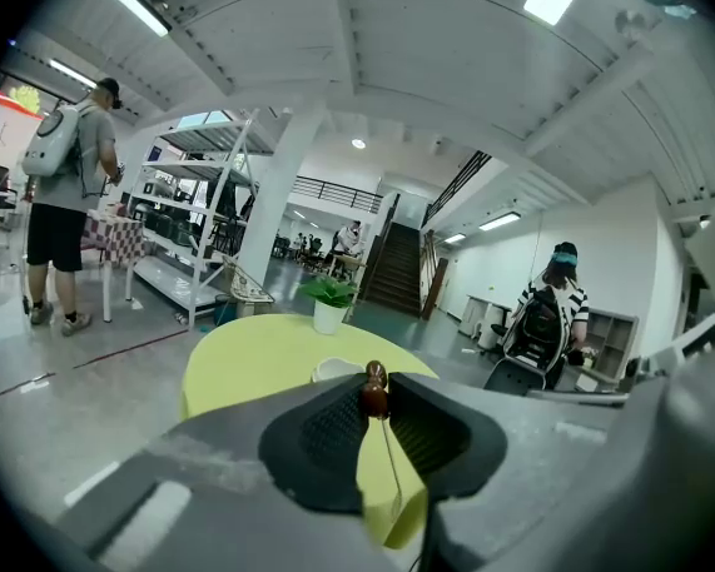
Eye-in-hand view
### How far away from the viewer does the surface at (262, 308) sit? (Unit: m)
1.940 meters.

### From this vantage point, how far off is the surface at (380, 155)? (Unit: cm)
586.2 centimeters.

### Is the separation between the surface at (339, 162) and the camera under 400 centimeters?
No.

